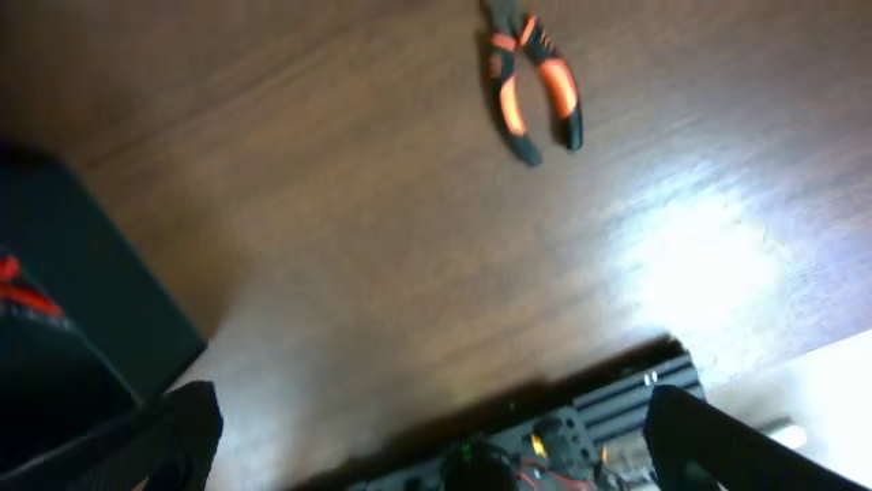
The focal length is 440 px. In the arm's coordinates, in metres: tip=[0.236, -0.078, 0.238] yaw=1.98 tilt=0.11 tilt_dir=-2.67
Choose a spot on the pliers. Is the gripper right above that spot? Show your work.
Pliers: pixel (519, 32)
Spot straight below the gripper: (436, 186)
Gap right in the picture: about 0.053 m
Gap up in the picture: about 0.104 m
Picture right, in the arm's axes = (cos(yaw), sin(yaw)) = (cos(1.98), sin(1.98)) = (-0.398, 0.917)
Picture up, in the arm's axes = (-sin(yaw), cos(yaw)) = (-0.917, -0.398)
Move = gap right * picture right + gap up * picture up = 0.053 * (-0.398, 0.917) + 0.104 * (-0.917, -0.398) = (-0.116, 0.007) m
Goal = tip + move = (0.236, -0.078) + (-0.116, 0.007) = (0.120, -0.071) m
Length of the move = sqrt((-0.116)^2 + 0.007^2) = 0.116 m
Lined up (within 0.02 m)? 0.116 >= 0.02, so no
